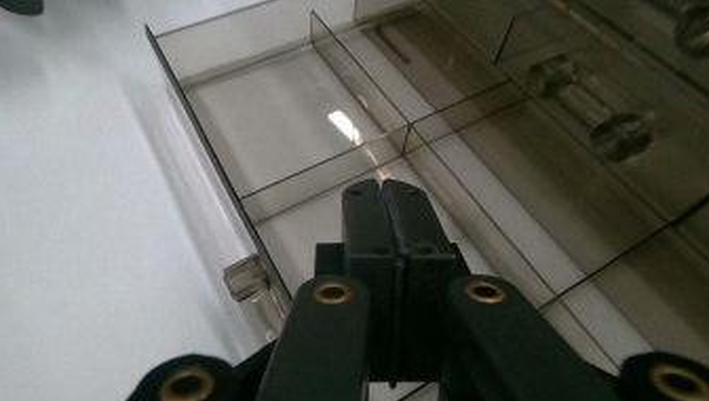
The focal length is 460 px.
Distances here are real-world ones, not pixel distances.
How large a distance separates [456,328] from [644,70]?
8.5 centimetres

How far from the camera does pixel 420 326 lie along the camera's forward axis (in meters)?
0.07

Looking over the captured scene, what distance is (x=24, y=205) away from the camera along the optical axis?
6.01 inches

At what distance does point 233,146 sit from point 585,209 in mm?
132

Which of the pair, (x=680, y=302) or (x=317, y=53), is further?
(x=317, y=53)

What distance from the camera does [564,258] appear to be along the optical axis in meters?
0.16

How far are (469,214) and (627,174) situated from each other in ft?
0.17

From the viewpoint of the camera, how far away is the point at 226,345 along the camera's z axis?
13.4 centimetres

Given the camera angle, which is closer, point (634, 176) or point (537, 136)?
point (634, 176)

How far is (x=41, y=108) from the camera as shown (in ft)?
0.58

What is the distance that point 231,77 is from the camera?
7.58 inches

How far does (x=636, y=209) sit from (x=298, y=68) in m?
0.14

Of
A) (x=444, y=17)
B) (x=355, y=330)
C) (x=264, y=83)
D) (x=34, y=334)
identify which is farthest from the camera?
(x=264, y=83)

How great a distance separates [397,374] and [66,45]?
0.20 meters

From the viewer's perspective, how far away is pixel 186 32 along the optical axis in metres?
0.17

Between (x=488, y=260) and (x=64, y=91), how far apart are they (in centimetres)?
17.7

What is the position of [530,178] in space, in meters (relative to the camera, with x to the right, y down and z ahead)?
(0.066, -0.008, 0.174)

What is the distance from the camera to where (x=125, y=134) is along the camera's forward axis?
17.3cm

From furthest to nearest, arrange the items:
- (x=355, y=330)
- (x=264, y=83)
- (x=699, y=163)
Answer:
(x=264, y=83), (x=699, y=163), (x=355, y=330)

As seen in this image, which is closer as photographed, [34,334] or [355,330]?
[355,330]

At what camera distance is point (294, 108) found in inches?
7.30

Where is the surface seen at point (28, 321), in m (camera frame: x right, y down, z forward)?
(-0.096, 0.036, 0.132)

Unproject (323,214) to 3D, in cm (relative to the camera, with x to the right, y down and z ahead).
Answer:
(-1.1, 0.5, 16.0)
